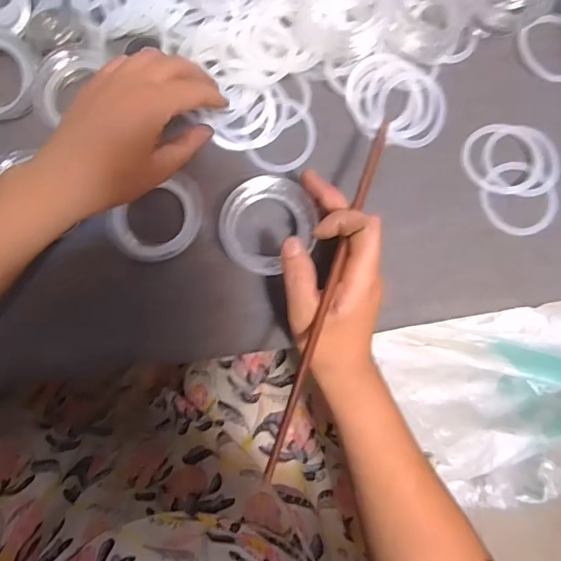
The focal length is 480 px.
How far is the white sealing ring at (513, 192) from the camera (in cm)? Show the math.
Endpoints: (479, 199), (559, 199)
Physical size ~ 6.2 cm
Apparent size = 559 - 479 = 80 px
Depth = focal length * physical size / apparent size = 480 * 6.2 / 80 = 37.2 cm
